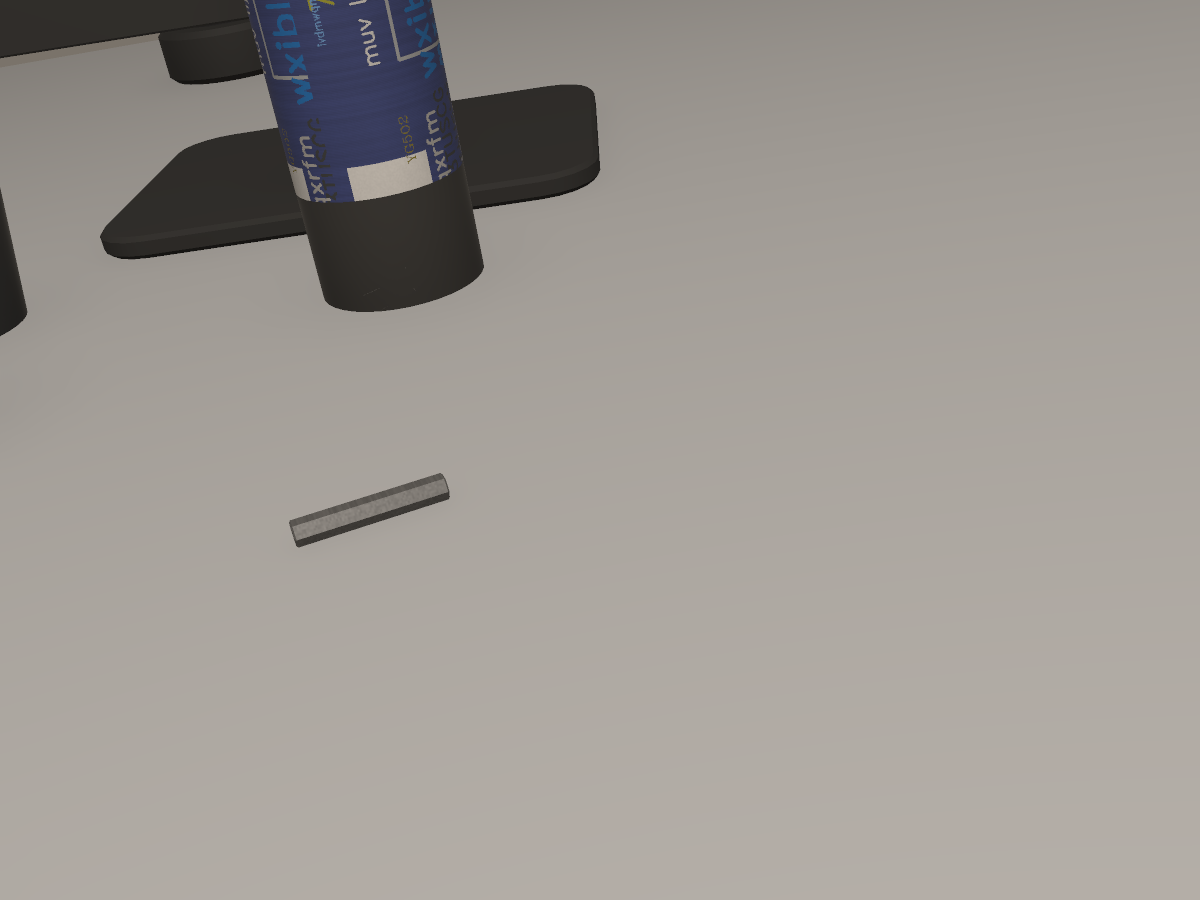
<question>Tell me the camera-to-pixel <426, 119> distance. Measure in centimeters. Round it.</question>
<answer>About 43 cm</answer>
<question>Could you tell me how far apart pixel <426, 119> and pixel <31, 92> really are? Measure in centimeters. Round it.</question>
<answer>About 67 cm</answer>
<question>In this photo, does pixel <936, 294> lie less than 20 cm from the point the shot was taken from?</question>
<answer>Nope</answer>
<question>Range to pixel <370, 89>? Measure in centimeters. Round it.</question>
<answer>About 41 cm</answer>
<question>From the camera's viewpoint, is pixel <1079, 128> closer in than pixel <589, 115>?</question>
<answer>Yep</answer>
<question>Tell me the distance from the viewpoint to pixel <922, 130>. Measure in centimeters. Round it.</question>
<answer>About 54 cm</answer>
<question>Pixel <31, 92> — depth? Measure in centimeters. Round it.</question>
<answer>About 96 cm</answer>
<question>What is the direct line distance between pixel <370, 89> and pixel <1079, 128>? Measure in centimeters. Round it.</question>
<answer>About 28 cm</answer>
